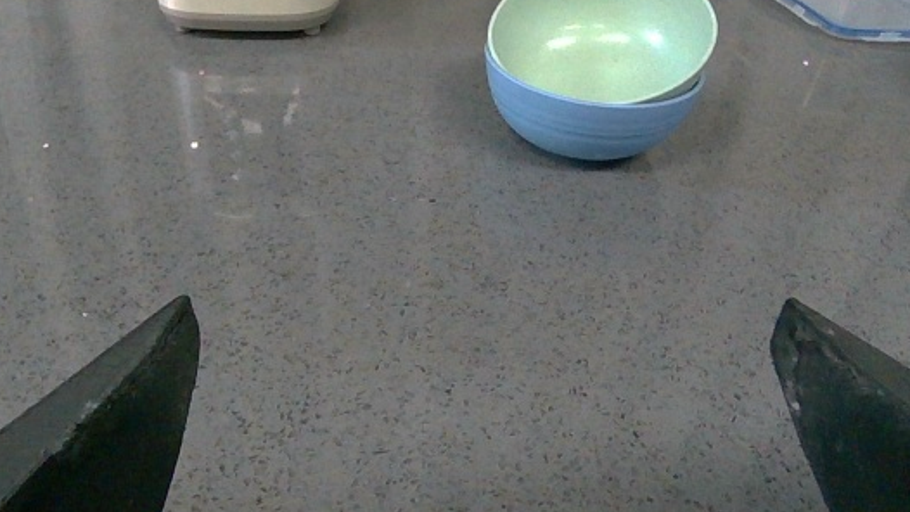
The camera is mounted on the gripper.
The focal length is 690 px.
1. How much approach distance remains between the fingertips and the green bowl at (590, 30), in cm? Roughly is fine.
37 centimeters
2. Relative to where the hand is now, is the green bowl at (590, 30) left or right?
right
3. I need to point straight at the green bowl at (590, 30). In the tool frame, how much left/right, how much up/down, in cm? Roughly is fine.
right by 11 centimeters, down by 8 centimeters
